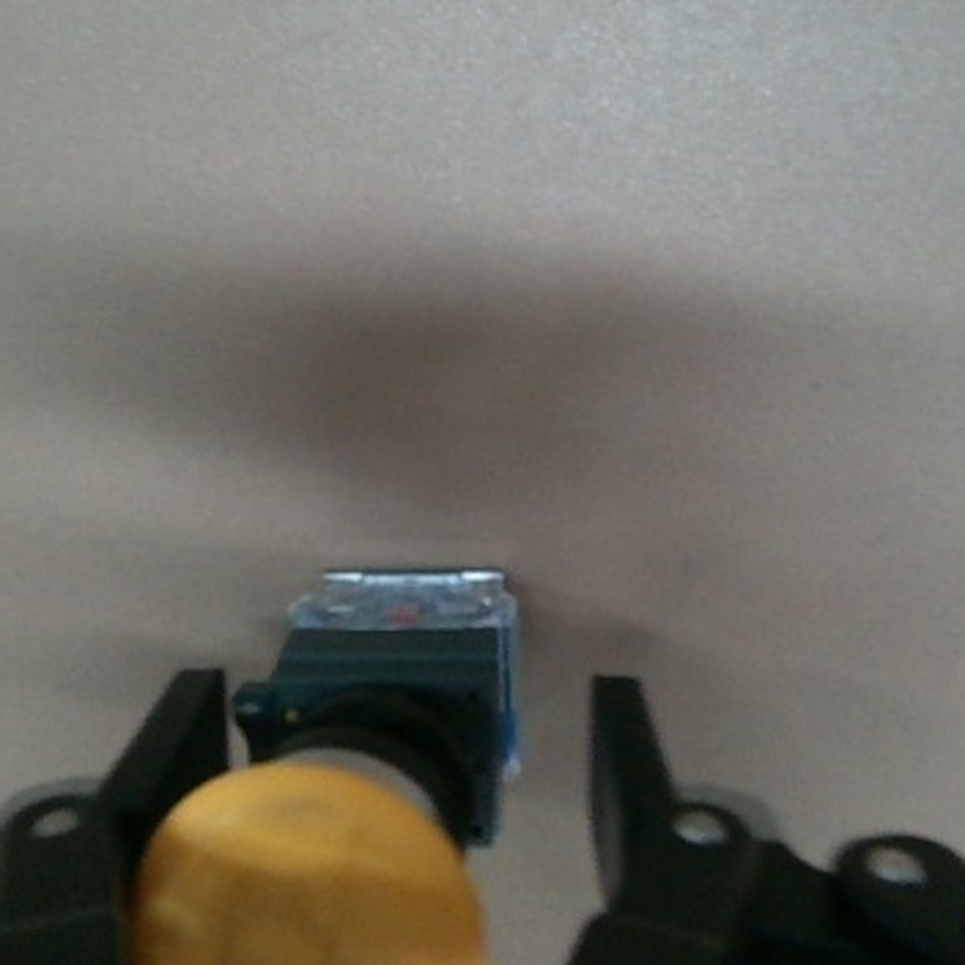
finger-to-yellow-orange button gap = 0.056 m
